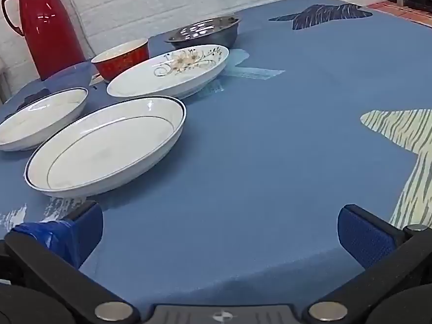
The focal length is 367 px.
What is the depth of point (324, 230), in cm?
21.1
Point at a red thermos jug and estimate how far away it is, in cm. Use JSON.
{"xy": [41, 23], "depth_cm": 84.1}
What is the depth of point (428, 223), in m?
0.191
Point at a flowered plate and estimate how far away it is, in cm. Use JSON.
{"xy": [167, 69], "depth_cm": 58.0}
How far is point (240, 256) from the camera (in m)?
0.211
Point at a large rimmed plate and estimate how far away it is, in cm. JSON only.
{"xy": [108, 144], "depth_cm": 38.7}
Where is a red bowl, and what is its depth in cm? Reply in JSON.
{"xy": [121, 58], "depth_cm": 58.7}
